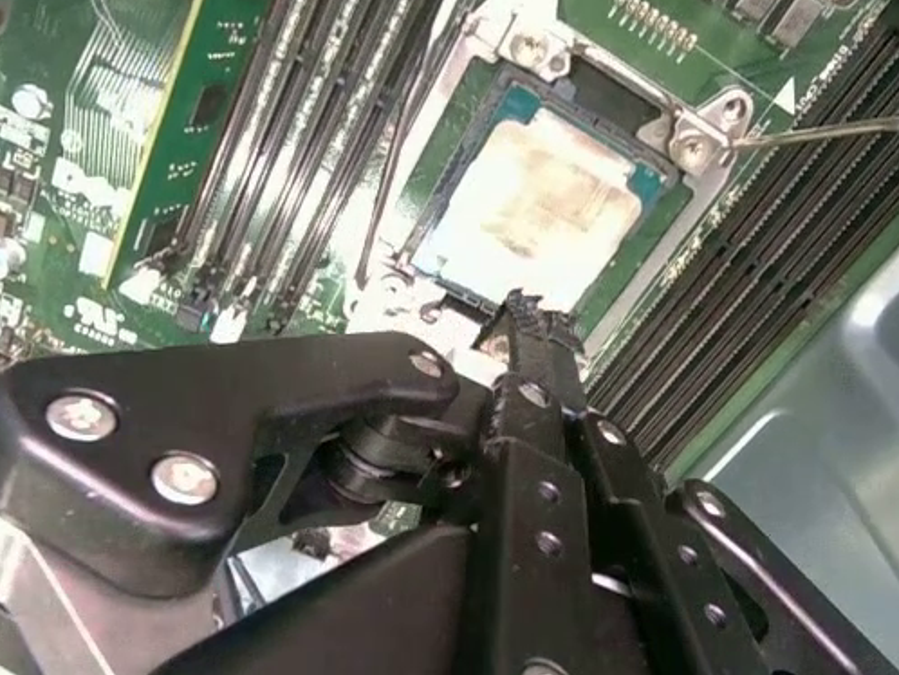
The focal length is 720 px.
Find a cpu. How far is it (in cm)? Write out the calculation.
Position in the image: (535, 212)
Endpoints: (489, 298), (587, 134)
Size in the image = sqrt((587 - 489)**2 + (298 - 134)**2) = 191 px
Real size ~ 4.8 cm
Distance = focal length * real size / size in the image = 720 * 4.8 / 191 = 18.1 cm
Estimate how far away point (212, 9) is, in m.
0.135
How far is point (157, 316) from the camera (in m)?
0.204
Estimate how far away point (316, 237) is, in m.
0.189
